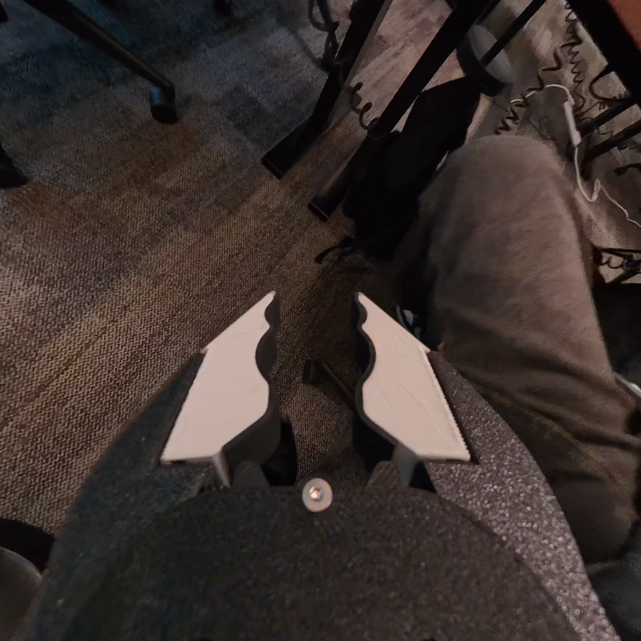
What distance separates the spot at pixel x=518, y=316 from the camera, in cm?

20.0 cm, roughly.

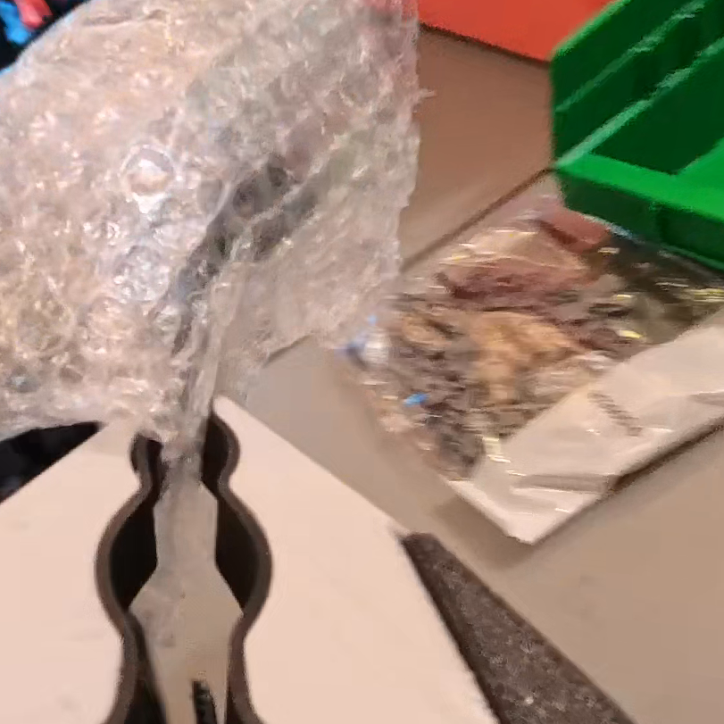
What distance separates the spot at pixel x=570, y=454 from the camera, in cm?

32.2 cm, roughly.

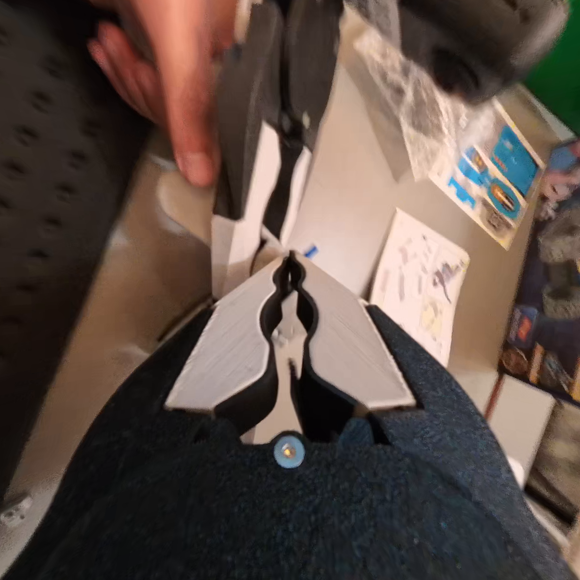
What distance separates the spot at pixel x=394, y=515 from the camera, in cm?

4.4 cm, roughly.

